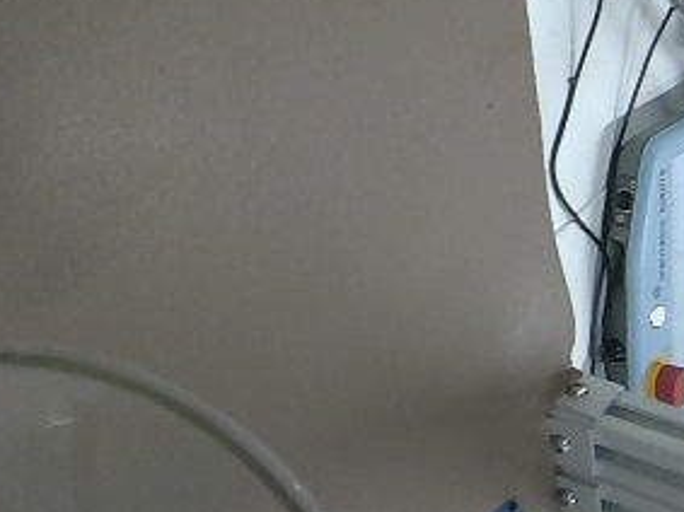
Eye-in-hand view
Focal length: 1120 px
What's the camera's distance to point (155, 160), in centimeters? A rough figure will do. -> Around 33 centimeters.
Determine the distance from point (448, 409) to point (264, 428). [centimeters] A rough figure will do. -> 11 centimeters or so.
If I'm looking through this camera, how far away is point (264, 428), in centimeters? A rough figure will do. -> Maybe 38 centimeters.
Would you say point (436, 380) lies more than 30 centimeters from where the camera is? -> yes
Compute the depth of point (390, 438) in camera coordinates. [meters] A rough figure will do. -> 0.44 meters from the camera.
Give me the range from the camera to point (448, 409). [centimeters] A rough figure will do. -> Approximately 47 centimeters.
